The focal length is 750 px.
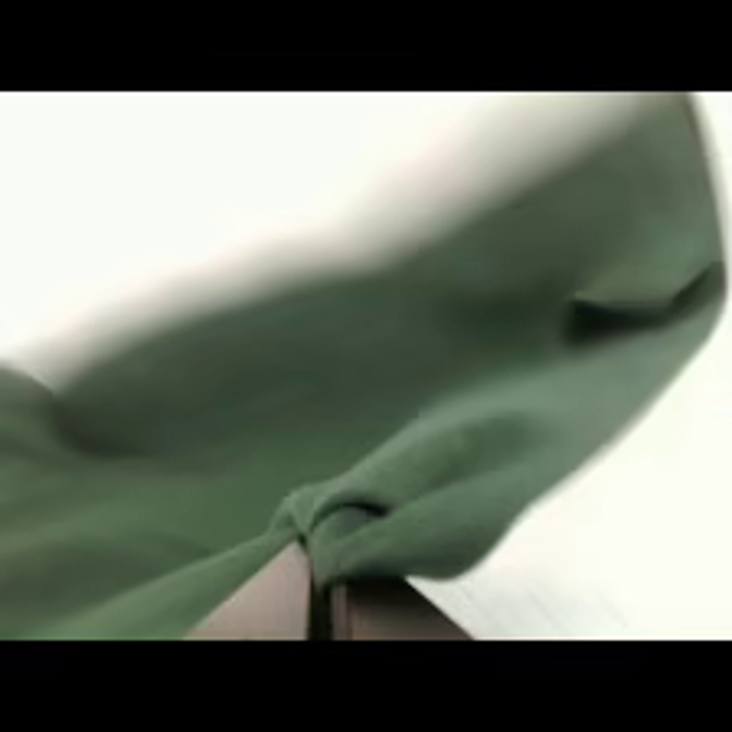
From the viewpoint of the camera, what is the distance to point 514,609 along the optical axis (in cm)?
40.6

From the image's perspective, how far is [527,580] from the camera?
15.86 inches

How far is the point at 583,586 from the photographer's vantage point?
0.387 meters

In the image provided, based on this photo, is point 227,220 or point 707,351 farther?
point 227,220

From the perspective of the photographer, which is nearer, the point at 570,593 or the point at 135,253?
the point at 570,593

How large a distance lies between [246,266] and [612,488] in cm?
25.8

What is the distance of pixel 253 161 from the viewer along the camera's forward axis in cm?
47.5

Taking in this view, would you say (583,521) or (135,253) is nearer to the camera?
(583,521)

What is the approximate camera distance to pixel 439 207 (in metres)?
0.417

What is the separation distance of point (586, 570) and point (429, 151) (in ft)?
0.798

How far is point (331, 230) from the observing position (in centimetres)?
44.8

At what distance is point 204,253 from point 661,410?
30.0 cm

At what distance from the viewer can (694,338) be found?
1.167ft

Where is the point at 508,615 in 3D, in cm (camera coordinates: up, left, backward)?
(-11.4, -10.4, -40.9)

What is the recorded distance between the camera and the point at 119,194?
1.779 ft

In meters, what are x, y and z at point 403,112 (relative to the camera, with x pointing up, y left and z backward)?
(0.170, -0.050, -0.433)

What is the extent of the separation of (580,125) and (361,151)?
126 millimetres

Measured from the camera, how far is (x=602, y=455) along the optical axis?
379mm

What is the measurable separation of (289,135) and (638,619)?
1.107 feet

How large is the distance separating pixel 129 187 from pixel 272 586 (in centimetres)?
44.5

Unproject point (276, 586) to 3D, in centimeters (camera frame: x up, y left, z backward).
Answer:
(-3.8, 0.9, -15.6)
